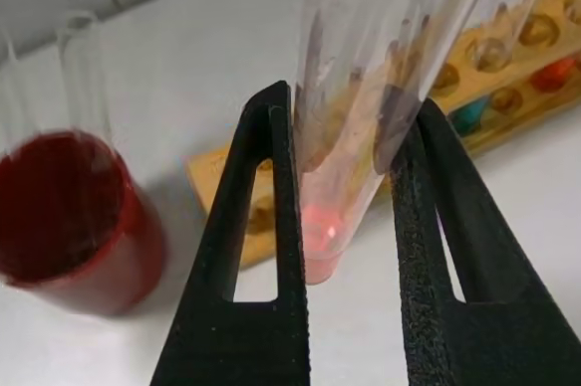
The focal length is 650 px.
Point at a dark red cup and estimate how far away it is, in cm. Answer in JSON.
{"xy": [65, 222], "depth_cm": 36.0}
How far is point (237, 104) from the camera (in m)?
0.43
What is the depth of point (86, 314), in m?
0.36
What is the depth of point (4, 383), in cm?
36.5
